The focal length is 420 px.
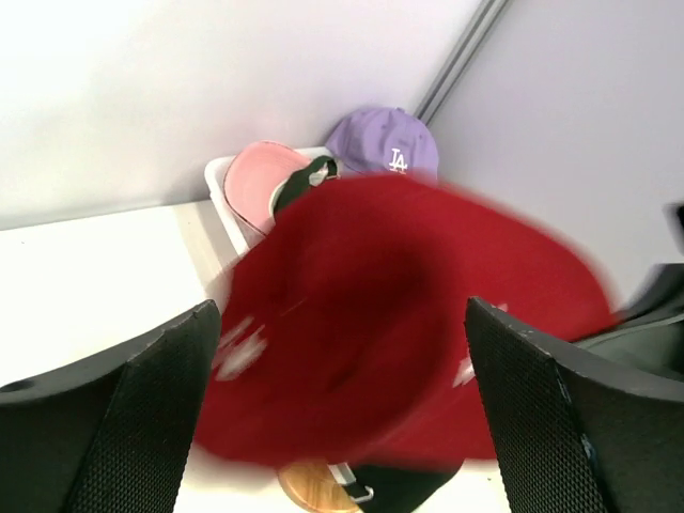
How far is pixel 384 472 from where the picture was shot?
0.356 m

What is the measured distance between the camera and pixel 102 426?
78 mm

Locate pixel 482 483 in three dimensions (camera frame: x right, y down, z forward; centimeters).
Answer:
(19.6, 32.0, 59.3)

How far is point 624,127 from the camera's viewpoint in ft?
1.922

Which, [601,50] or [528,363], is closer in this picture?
[528,363]

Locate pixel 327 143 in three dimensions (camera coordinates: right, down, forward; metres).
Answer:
(-0.032, -0.206, 0.740)

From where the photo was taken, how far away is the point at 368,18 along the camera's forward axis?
1.895 ft

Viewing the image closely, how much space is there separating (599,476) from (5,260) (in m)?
0.650

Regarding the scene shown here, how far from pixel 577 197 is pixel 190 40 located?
1.952 feet

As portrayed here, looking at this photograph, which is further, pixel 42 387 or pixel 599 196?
pixel 599 196

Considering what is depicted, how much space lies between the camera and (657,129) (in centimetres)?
55.6

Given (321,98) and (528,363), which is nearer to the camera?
(528,363)

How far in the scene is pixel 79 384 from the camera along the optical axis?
3.01 inches

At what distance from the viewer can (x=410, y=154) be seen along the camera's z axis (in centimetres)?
68.3

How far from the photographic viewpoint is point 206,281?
609mm

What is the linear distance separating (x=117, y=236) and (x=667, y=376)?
2.076ft

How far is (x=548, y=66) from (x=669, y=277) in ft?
1.625

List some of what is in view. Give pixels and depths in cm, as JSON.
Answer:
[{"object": "pink cap", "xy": [262, 182], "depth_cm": 61.9}, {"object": "lavender cap", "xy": [385, 150], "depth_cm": 67.8}, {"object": "white basket", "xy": [218, 181], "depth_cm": 59.4}]
